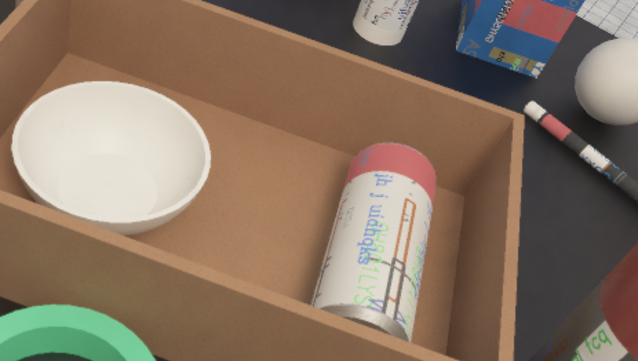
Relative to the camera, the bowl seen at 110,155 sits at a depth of four hundred sixty-eight millimetres.
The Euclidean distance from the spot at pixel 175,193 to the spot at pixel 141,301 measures ninety-eight millimetres.
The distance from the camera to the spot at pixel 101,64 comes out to five hundred twenty-seven millimetres.
